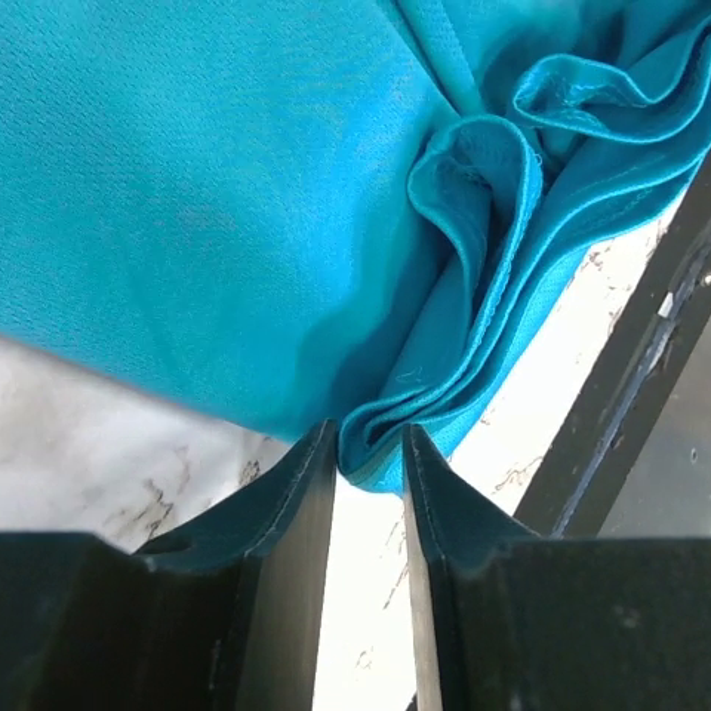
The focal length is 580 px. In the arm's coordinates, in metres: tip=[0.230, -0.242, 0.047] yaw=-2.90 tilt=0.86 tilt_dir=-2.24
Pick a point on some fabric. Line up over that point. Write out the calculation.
Fabric: pixel (282, 215)
Spot straight below the gripper: (340, 419)
Error right in the picture ≈ -0.007 m
Error up in the picture ≈ 0.053 m
Picture right, in the arm's axes = (cos(yaw), sin(yaw)) = (cos(-2.90), sin(-2.90)) = (-0.971, -0.239)
Picture up, in the arm's axes = (-sin(yaw), cos(yaw)) = (0.239, -0.971)
Move = error right × picture right + error up × picture up = -0.007 × (-0.971, -0.239) + 0.053 × (0.239, -0.971) = (0.019, -0.050) m
Target = tip + move = (0.230, -0.242) + (0.019, -0.050) = (0.249, -0.292) m
Distance to move = √(0.019² + (-0.050)²) = 0.053 m
Lined up to begin with (within 0.02 m)? 0.053 ≥ 0.02, so no
